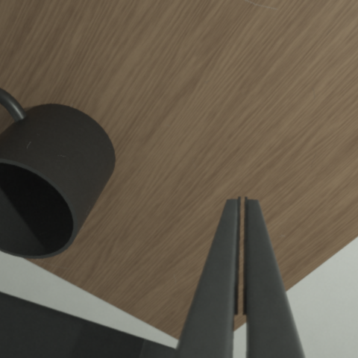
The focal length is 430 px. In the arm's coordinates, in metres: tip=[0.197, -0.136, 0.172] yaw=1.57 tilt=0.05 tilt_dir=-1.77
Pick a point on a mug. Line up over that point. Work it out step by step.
Mug: pixel (19, 194)
Spot straight below the gripper: (259, 34)
Error right in the image ≈ -0.189 m
Error up in the image ≈ -0.124 m
Image right, in the arm's axes = (cos(yaw), sin(yaw)) = (cos(1.57), sin(1.57)) = (0.001, 1.000)
Image up, in the arm's axes = (-sin(yaw), cos(yaw)) = (-1.000, 0.001)
Move = error right × image right + error up × image up = -0.189 × (0.001, 1.000) + (-0.124) × (-1.000, 0.001) = (0.124, -0.189) m
New position = tip + move = (0.197, -0.136) + (0.124, -0.189) = (0.321, -0.325) m
Distance to move = √(0.124² + (-0.189)²) = 0.226 m
Lined up already (within 0.02 m)? 0.226 ≥ 0.02, so no
